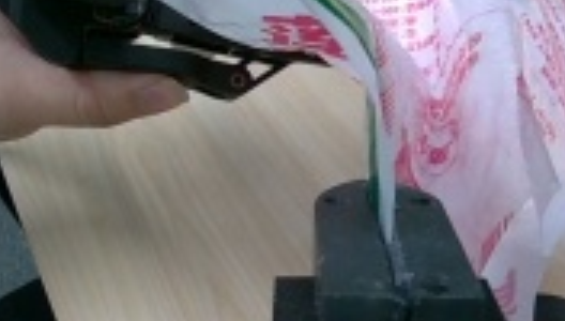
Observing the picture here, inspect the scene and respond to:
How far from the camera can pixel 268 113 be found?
1.226ft

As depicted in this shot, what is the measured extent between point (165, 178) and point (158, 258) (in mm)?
50

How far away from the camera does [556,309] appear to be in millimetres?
180

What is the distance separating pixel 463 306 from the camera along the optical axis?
7.8 cm

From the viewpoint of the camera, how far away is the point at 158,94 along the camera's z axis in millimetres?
236

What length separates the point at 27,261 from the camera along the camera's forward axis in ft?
3.81

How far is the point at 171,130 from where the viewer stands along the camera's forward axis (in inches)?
14.97

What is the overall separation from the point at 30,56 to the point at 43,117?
21 millimetres

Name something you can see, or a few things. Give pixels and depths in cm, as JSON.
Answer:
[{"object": "bag", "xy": [499, 65], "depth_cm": 15.1}]

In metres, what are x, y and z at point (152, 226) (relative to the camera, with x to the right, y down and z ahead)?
(-0.062, 0.032, 0.339)

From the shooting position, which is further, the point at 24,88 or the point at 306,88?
the point at 306,88

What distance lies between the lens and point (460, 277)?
0.270 ft

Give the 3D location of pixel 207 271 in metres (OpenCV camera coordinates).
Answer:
(-0.033, 0.050, 0.314)

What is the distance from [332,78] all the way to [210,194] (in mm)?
95

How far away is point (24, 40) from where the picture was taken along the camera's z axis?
0.767 ft

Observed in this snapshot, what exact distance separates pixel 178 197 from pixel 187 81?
120 millimetres

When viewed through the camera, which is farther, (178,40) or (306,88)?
(306,88)
